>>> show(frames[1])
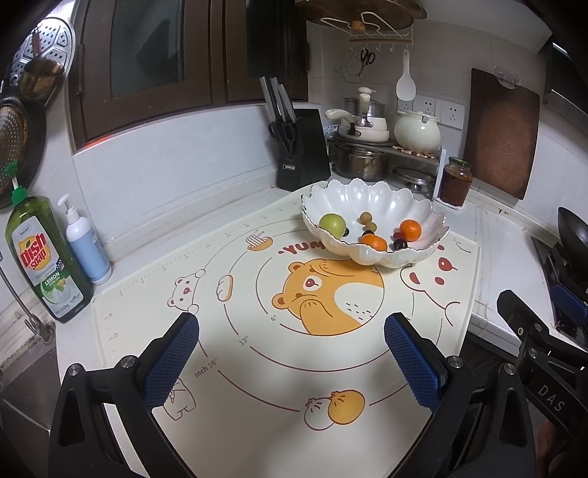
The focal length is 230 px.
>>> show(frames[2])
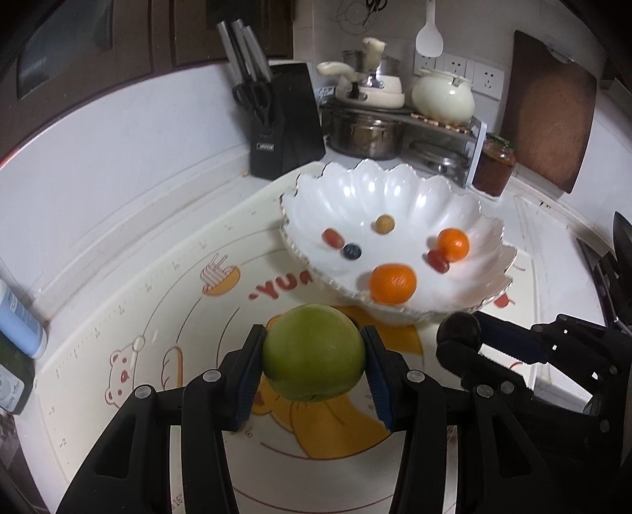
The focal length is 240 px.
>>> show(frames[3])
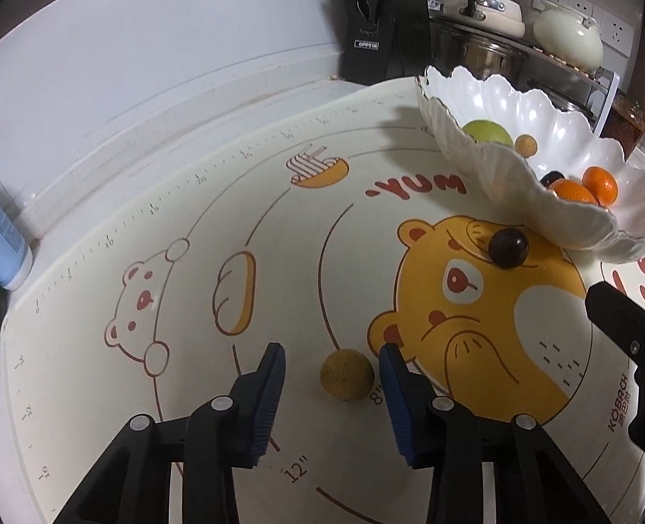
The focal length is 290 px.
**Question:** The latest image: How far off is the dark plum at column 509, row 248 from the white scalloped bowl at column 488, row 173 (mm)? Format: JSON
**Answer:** {"answer_mm": 48}

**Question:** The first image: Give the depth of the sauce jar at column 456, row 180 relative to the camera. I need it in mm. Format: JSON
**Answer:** {"answer_mm": 523}

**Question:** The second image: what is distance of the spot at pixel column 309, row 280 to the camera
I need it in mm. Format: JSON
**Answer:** {"answer_mm": 277}

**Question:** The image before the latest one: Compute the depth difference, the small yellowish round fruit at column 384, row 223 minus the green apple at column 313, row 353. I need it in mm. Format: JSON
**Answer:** {"answer_mm": 219}

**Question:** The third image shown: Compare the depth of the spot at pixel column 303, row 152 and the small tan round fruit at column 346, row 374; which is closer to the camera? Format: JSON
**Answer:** {"answer": "small tan round fruit at column 346, row 374"}

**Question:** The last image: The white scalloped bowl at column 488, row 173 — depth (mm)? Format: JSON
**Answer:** {"answer_mm": 149}

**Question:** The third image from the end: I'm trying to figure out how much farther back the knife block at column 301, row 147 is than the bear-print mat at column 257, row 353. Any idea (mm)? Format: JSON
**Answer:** {"answer_mm": 302}

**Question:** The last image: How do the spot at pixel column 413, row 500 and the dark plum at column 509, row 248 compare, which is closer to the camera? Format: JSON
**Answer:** {"answer": "spot at pixel column 413, row 500"}

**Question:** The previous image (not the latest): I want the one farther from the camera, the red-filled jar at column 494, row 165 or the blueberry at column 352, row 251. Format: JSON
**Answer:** {"answer": "red-filled jar"}

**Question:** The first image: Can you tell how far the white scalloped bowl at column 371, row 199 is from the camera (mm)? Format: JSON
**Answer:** {"answer_mm": 502}

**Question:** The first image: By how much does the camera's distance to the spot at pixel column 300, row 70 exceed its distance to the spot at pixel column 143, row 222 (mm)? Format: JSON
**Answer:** {"answer_mm": 209}

